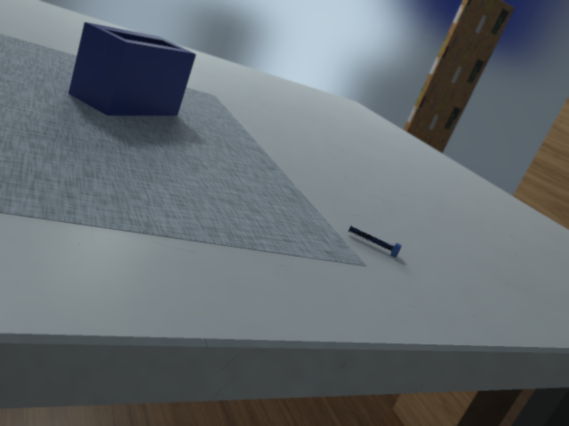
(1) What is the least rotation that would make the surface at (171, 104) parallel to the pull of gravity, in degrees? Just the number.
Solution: 0
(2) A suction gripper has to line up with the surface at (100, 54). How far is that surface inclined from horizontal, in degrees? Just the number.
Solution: 90
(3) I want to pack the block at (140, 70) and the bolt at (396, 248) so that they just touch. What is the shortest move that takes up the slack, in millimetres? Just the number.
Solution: 184
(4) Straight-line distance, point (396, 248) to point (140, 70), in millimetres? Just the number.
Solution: 217
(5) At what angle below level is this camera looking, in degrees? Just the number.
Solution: 20
